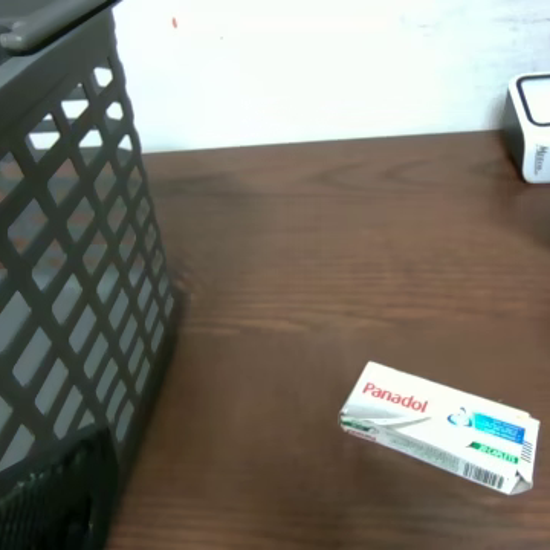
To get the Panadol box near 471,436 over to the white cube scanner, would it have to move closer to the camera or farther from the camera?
Farther.
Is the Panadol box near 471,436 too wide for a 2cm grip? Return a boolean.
True
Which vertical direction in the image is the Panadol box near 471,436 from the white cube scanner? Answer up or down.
Down.
